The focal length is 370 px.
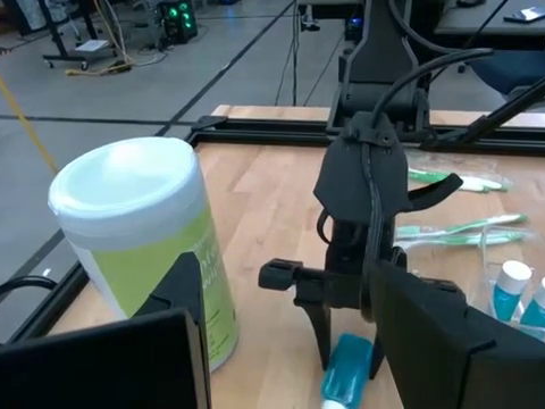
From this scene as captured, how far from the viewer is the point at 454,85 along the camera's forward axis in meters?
2.760

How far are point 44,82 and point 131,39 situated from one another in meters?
1.219

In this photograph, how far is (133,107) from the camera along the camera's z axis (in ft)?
10.207

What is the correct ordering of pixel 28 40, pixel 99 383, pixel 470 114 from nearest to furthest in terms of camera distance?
pixel 99 383 < pixel 470 114 < pixel 28 40

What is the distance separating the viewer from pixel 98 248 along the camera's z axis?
243mm

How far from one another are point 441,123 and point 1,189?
2528mm

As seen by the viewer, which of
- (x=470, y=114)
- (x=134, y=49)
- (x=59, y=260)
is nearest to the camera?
(x=470, y=114)

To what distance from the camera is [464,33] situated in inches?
40.99

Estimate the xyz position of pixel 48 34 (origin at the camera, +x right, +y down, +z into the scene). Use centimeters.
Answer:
(-305.9, -231.9, 512.5)

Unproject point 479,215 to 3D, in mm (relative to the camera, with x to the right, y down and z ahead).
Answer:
(293, 15, 505)

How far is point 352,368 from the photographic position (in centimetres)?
32.9

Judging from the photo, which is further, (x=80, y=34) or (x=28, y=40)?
(x=28, y=40)

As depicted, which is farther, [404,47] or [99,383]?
[404,47]

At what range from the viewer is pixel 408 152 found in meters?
0.642

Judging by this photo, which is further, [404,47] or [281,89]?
[281,89]

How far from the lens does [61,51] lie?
414.2cm

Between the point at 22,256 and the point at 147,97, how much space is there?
1.905m

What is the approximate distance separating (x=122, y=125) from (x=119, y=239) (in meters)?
2.902

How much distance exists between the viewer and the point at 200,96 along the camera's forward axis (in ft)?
10.394

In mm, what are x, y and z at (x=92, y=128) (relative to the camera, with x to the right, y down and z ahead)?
(-1371, -576, 2856)

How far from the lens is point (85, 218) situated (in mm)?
232

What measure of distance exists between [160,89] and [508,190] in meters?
3.332

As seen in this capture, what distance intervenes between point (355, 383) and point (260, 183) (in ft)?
1.199
